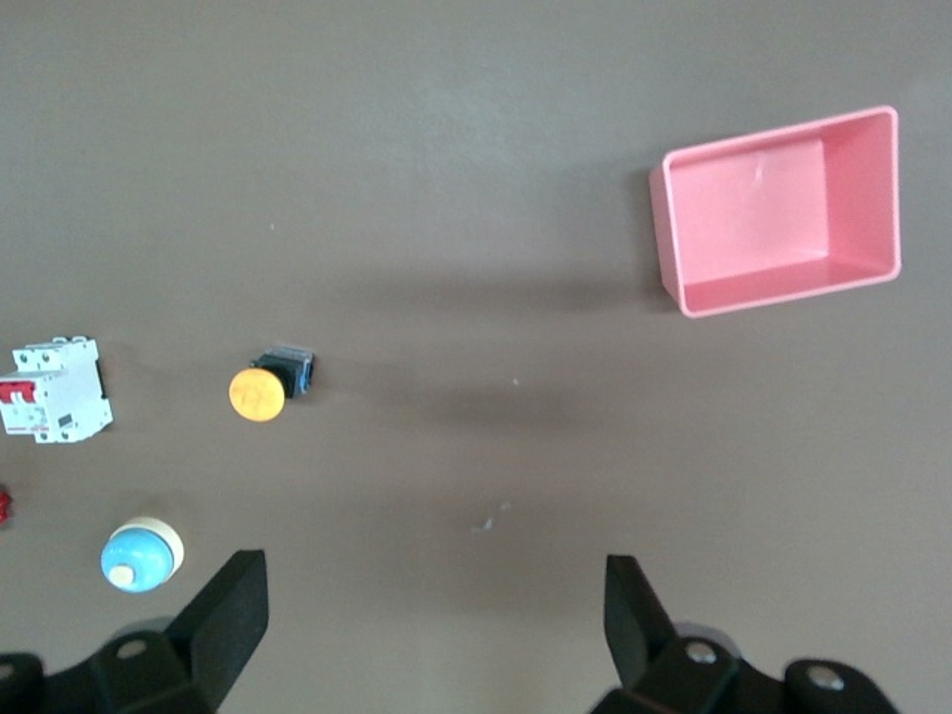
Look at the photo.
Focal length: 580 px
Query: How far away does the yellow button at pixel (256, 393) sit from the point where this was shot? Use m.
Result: 0.407 meters.
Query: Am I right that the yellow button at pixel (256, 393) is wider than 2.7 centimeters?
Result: Yes.
